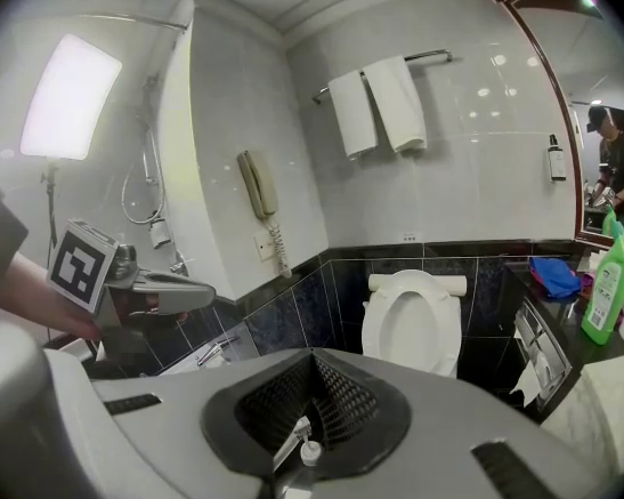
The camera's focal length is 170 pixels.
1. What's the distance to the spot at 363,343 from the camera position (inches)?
24.1 in.
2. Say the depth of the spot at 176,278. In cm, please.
17.4 cm.
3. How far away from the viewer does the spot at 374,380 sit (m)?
0.061 m.
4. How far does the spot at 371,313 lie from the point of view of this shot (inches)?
23.4 in.
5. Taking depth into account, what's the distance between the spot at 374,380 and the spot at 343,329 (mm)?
1064 mm.
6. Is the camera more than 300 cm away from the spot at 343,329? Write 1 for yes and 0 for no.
0
